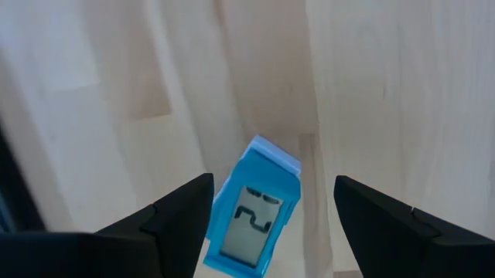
(1) How far does the hand need to go straight ahead to be even with the blue clock at pixel (258, 196)? [centimeters] Roughly is fine.
Solution: 1 centimetre
